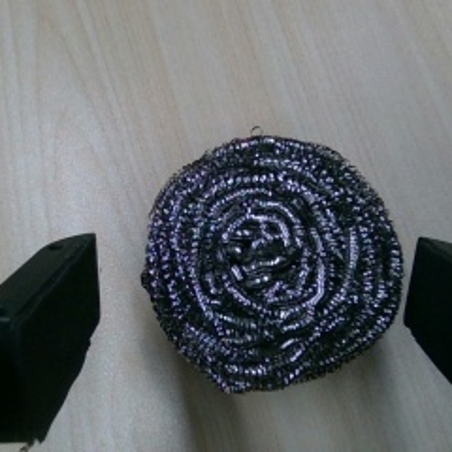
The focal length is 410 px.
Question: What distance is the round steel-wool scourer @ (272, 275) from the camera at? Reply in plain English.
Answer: From where the picture was taken, the round steel-wool scourer @ (272, 275) is about 8.8 cm away.

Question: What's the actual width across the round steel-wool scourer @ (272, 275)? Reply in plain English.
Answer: A gripper closing on the round steel-wool scourer @ (272, 275) needs an opening of about 5.5 cm.

